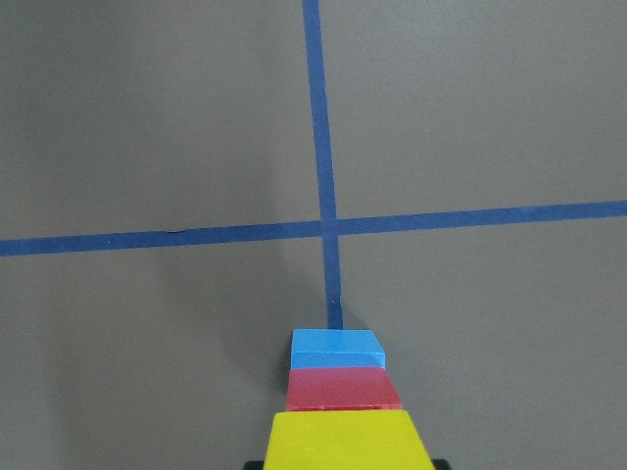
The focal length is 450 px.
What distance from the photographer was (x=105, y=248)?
28.5cm

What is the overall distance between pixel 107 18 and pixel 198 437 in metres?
0.269

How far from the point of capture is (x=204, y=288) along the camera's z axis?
0.288 metres

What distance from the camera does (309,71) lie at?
282mm

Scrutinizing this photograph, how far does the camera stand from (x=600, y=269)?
29.3 cm

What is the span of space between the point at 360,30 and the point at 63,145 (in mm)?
197

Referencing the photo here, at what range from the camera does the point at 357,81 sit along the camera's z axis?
0.930 feet

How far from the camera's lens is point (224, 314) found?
0.949 feet

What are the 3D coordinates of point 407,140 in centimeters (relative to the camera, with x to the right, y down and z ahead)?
(5.9, -6.1, 28.6)

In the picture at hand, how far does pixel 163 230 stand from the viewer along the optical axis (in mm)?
286

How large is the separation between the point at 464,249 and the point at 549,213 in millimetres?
58

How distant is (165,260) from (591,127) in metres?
0.283

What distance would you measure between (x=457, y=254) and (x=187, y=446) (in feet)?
0.699

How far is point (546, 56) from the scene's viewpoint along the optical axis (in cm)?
28.5

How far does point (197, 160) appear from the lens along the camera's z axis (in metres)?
0.284

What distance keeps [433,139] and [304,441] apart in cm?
20.3

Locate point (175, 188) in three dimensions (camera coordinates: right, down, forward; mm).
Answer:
(-86, -30, 284)

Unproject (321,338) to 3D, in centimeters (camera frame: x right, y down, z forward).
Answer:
(0.5, 6.0, 26.8)
